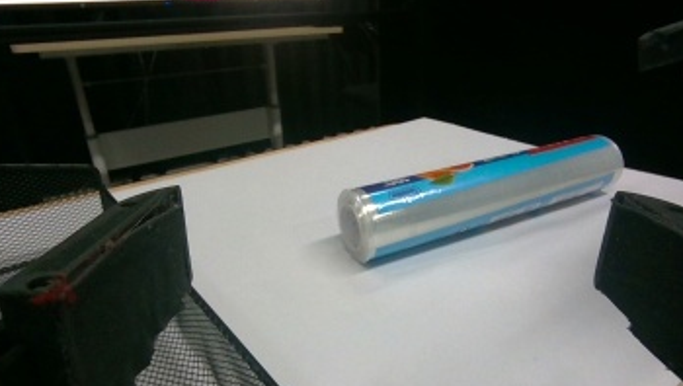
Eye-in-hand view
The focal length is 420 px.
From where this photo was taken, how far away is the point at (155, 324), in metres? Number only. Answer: 0.077
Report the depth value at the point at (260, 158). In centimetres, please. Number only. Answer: 59.6
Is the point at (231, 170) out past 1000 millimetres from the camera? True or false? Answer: False.
